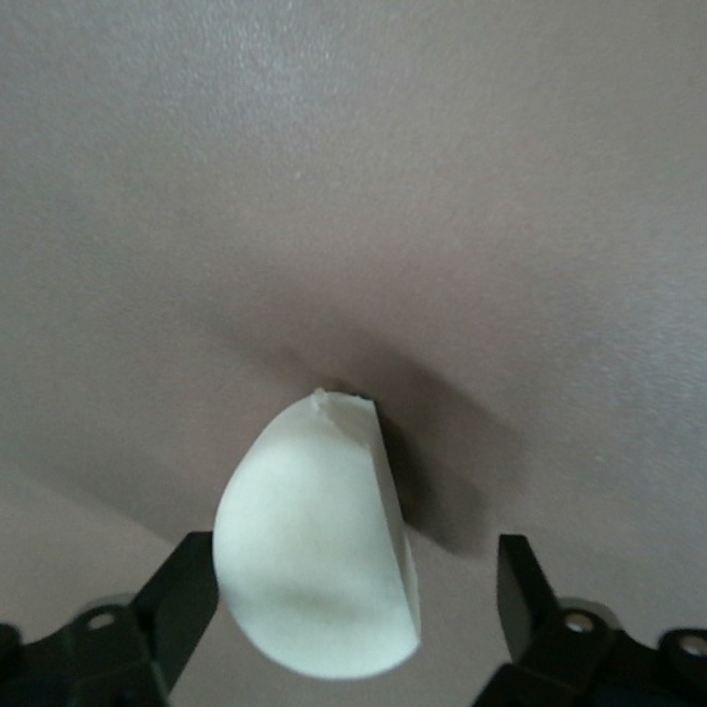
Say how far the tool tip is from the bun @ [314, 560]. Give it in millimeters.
~48 millimetres
